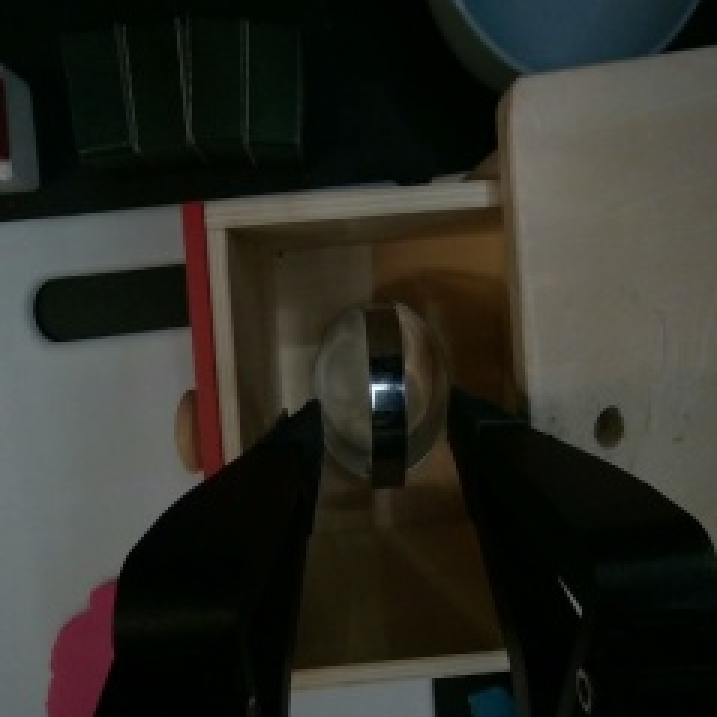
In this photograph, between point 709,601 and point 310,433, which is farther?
point 310,433

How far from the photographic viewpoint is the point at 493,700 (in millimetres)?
242

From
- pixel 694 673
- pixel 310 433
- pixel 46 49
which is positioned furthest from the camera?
pixel 46 49

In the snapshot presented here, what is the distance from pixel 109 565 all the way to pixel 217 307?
0.516ft

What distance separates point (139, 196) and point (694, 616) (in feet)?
0.770

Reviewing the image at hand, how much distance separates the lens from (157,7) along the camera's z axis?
0.225m

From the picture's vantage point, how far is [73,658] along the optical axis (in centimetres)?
22.8

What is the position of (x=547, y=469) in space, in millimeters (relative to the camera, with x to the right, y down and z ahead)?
(37, 16, 92)

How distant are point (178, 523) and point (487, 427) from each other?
0.232 ft

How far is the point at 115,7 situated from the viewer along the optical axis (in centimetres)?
22.3

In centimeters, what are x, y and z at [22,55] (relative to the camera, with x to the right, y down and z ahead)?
(-15.8, -10.6, 21.9)

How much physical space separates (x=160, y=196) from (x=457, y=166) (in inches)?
5.74

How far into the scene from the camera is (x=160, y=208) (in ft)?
0.734

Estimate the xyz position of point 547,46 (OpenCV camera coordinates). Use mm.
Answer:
(96, -119, 238)

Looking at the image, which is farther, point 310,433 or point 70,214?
point 70,214

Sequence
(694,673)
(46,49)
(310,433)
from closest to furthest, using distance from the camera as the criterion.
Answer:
(694,673) < (310,433) < (46,49)

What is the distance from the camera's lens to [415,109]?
0.235 m

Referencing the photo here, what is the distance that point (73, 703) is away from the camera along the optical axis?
22.9 centimetres

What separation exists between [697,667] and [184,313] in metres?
0.213

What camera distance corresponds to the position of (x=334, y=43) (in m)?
0.231

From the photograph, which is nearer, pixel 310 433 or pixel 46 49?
pixel 310 433

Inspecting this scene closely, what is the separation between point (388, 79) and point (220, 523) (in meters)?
0.202

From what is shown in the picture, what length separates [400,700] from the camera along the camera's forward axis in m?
0.236
